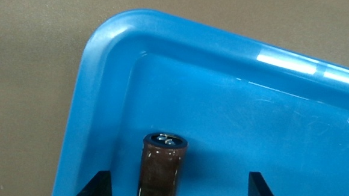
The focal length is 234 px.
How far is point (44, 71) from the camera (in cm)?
16.4
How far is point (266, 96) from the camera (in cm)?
16.7
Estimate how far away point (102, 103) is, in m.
0.143
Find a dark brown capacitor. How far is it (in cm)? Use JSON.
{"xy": [160, 184], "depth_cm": 14.5}
